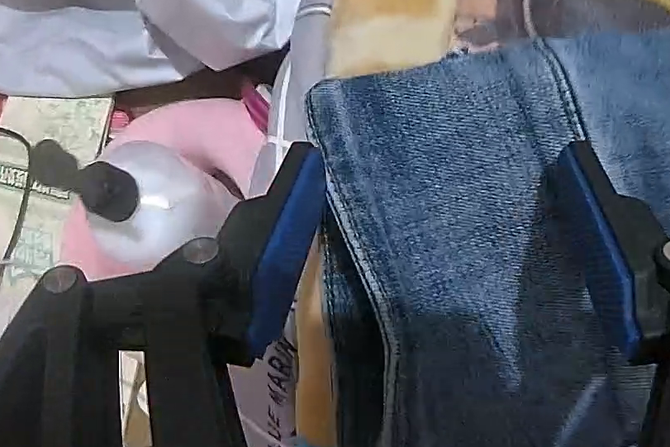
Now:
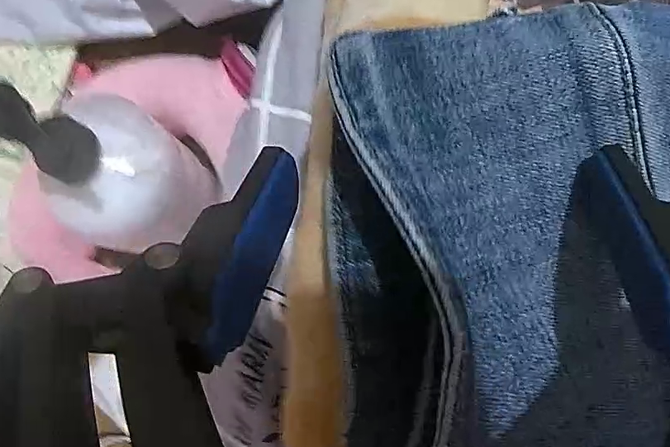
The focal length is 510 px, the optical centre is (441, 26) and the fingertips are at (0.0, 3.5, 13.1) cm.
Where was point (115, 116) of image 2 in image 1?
[148, 159]
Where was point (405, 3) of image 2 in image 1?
[374, 49]
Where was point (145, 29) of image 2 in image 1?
[173, 76]
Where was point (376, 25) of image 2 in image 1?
[347, 71]
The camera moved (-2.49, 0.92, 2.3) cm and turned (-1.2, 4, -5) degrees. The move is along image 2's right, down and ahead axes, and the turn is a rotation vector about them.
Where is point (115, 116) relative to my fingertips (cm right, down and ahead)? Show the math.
Same point in image 1: (148, 159)
Lens distortion: large, but it mostly cancels out here
With the camera's turn undone = (148, 159) rotated by (1.2, -4, 5) degrees = (90, 125)
Disparity in x = 90 - 115 = -25 px
Pixels from centre = 90 - 441 = -351 px
Depth = (focal length * move right - pixels from centre * move ahead) / disparity = (510 * (-2.49) - (-351) * 2.3) / (-25) = (-1269.9 - (-807.3)) / (-25) = -462.6 / (-25) = 18.5 cm
Right of the camera: about -14.1 cm
Down from the camera: about 3.9 cm
Offset = (right, down, depth) - fingertips = (-14.1, 3.9, 18.5) - (0.0, 3.5, 13.1) = (-14.1, 0.4, 5.4) cm
Would closing now pinch that exact spot? no
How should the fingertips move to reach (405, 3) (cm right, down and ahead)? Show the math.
Same point in image 1: (374, 49)
Lens distortion: small
With the camera's turn undone = (374, 49) rotated by (1.2, -4, 5) degrees = (336, 31)
Disparity in x = 336 - 405 = -69 px
Pixels from centre = 336 - 441 = -105 px
Depth = (focal length * move right - pixels from centre * move ahead) / disparity = (510 * (-2.49) - (-105) * 2.3) / (-69) = (-1269.9 - (-241.5)) / (-69) = -1028.4 / (-69) = 14.9 cm
Right of the camera = (x - centre x) * depth / focal length = (405 - 441) * 14.9 / 510 = -1.1 cm
Down from the camera = (y - centre y) * depth / focal length = (3 - 26) * 14.9 / 510 = -0.7 cm
Offset = (right, down, depth) - fingertips = (-1.1, -0.7, 14.9) - (0.0, 3.5, 13.1) = (-1.1, -4.2, 1.8) cm
Would closing now pinch that exact spot? no
